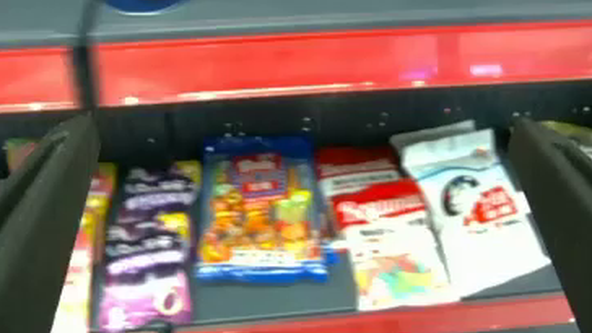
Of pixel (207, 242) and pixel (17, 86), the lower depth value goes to pixel (17, 86).
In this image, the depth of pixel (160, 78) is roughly 33.6 cm.
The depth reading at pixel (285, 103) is 76.8 cm.
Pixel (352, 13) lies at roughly 35.0 cm from the camera.
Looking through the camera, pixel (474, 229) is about 69.8 cm away.
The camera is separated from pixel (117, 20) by 33.8 cm.
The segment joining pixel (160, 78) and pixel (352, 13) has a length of 13.2 cm.
